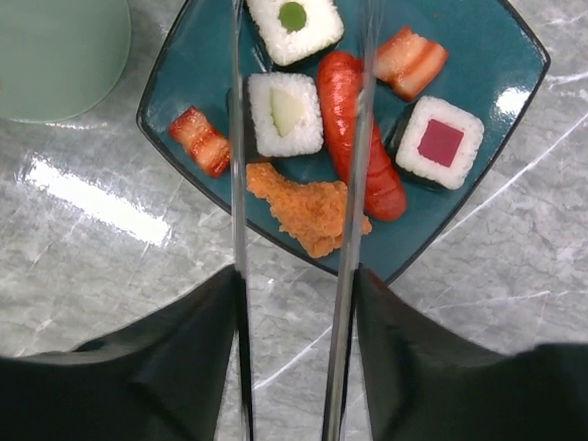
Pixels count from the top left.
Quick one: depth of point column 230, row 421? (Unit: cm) Roughly 26.4 cm.
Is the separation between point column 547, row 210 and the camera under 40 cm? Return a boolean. true
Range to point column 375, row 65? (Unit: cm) Depth: 21.7 cm.
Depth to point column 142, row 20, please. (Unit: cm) 22.0 cm from the camera.
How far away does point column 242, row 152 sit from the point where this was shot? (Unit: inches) It's 7.8 in away.
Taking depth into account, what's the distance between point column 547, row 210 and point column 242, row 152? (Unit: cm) It's about 20.8 cm.
